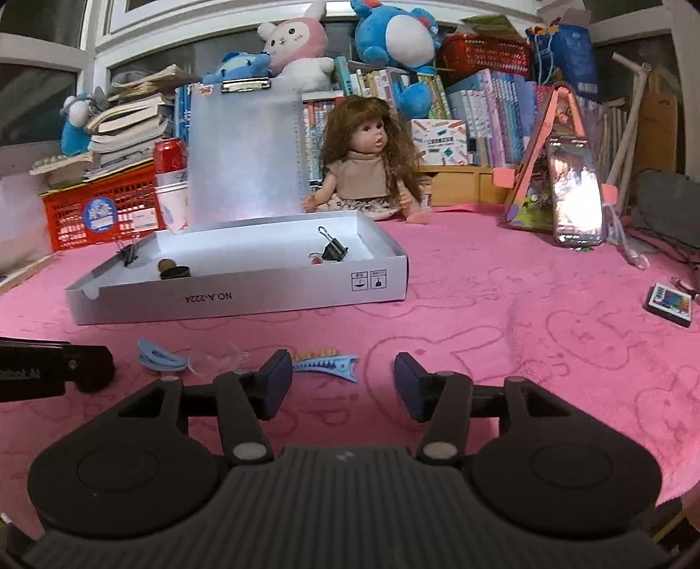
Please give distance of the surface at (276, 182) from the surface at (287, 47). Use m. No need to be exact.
approx. 0.35 meters
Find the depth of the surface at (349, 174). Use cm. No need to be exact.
approx. 54 centimeters
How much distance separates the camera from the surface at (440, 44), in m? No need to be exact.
approx. 0.64 meters
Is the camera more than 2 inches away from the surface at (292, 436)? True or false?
true
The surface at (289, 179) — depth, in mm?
approx. 558 millimeters
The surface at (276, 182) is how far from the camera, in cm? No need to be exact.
approx. 55 centimeters
